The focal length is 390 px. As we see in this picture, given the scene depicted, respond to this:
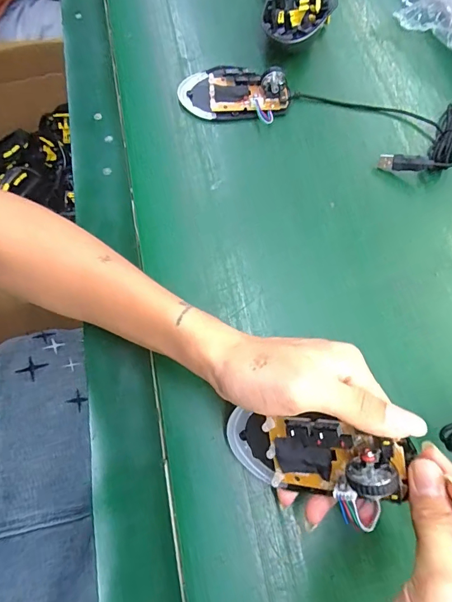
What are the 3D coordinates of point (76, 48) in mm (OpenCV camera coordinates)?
(-170, -288, 435)

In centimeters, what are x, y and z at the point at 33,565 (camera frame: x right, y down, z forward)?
(-15.4, 21.2, 32.7)

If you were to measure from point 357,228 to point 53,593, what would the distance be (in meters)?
0.399

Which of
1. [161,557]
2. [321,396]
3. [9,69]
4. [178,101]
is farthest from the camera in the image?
[9,69]

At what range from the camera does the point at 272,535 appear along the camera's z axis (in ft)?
0.878

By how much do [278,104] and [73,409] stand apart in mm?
363

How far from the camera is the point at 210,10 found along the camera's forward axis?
0.448 m

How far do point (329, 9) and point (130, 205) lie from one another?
0.924 ft

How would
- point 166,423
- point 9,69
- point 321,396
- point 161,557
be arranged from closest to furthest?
point 321,396 < point 161,557 < point 166,423 < point 9,69

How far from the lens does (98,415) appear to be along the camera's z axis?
11.46 inches

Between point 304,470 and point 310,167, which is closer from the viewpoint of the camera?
point 304,470

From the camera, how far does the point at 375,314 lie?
322mm

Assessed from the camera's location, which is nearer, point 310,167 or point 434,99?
point 310,167

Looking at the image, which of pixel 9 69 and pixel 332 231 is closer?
pixel 332 231

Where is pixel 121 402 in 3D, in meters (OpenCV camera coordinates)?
(-0.078, 0.075, 0.297)

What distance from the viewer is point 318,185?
36.3cm

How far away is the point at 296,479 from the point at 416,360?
0.141 meters

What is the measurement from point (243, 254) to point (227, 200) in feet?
0.187

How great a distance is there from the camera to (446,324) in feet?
1.051

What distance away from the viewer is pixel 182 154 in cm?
37.1

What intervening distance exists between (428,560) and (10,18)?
2.959 ft

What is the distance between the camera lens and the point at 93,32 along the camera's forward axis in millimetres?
445

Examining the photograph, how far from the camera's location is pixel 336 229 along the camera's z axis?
0.351m
